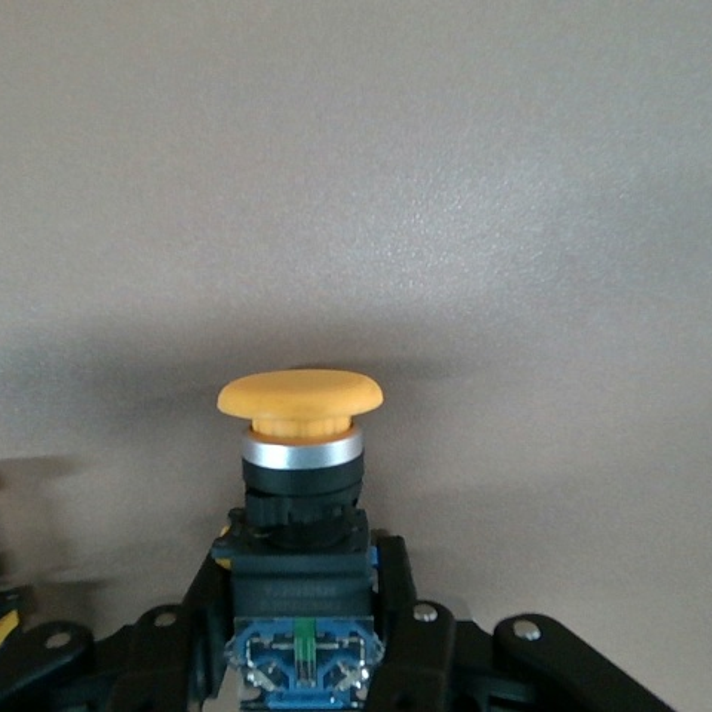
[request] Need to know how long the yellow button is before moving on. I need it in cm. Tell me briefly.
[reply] I'd guess 3.9 cm.
